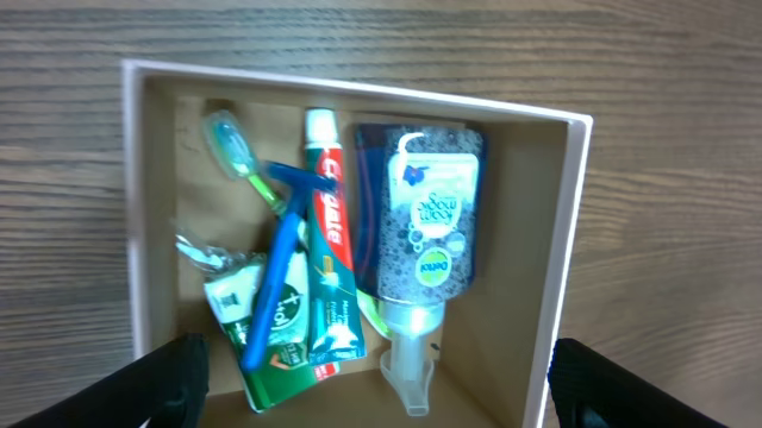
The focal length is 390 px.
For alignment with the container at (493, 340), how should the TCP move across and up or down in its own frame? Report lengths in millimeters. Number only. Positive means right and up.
[71, -107]

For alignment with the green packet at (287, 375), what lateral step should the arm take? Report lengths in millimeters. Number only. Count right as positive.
-55

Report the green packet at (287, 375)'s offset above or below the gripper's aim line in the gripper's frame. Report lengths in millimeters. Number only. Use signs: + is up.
-113

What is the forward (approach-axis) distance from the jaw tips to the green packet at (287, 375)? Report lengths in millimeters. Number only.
92

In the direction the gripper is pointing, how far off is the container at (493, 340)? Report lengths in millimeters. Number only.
114

